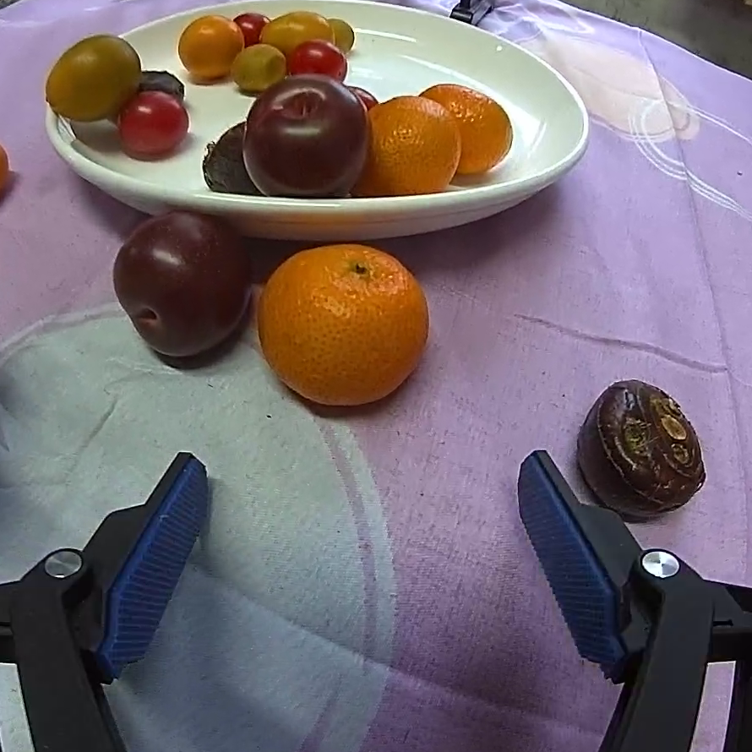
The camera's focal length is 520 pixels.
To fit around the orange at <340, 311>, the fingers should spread 4.4 centimetres.
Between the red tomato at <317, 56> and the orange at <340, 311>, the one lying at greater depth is the red tomato.
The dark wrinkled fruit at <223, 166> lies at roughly 16.9 centimetres from the camera.
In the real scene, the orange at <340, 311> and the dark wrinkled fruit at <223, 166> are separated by 8.0 centimetres, point to point.
